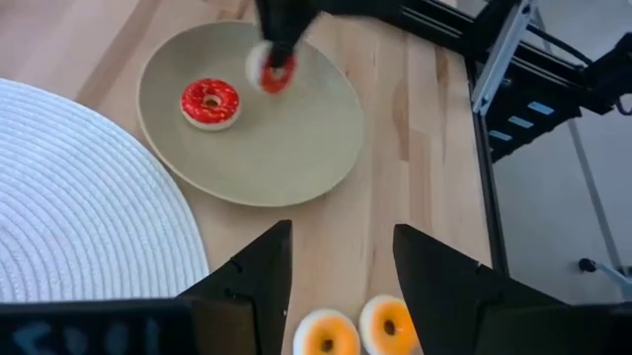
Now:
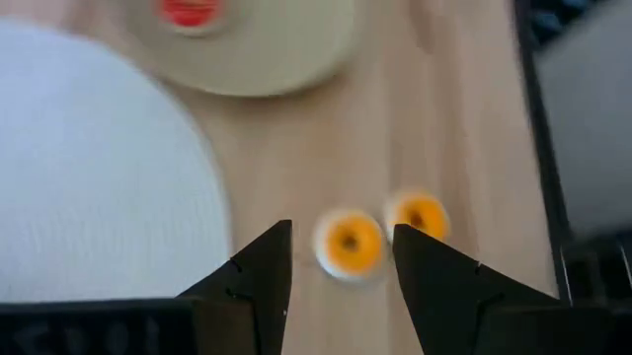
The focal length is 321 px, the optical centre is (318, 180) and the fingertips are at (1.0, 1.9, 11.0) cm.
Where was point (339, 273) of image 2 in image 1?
out of view
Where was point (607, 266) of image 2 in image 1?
out of view
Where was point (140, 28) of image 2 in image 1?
[155, 114]
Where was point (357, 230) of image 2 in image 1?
[336, 332]
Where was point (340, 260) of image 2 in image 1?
out of view
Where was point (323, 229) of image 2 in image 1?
[303, 331]
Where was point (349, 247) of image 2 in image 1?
[327, 349]
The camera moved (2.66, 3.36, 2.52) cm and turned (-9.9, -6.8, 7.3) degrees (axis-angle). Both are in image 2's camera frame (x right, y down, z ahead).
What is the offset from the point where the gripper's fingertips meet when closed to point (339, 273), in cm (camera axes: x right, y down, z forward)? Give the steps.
Same point in image 1: out of view, so can't triangulate
Depth by eye ≈ 21.3 cm
Right of the camera = (x − centre x) × depth / focal length = (339 − 318) × 21.3 / 321 = 1.4 cm
Down from the camera = (y − centre y) × depth / focal length = (273 − 180) × 21.3 / 321 = 6.2 cm
From the fingertips = (right, down, depth) − fingertips = (1.4, 6.2, 21.3) − (1.0, 1.9, 11.0) = (0.4, 4.3, 10.3) cm
Is that point where the fingertips would close? no
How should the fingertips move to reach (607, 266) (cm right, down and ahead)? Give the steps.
Same point in image 1: out of view, so can't triangulate
Depth by eye ≈ 21.3 cm
Right of the camera ≈ 19.5 cm
Down from the camera ≈ 5.8 cm
From the fingertips = (right, down, depth) − fingertips = (19.5, 5.8, 21.3) − (1.0, 1.9, 11.0) = (18.5, 3.9, 10.3) cm
Is that point where the fingertips would close? no
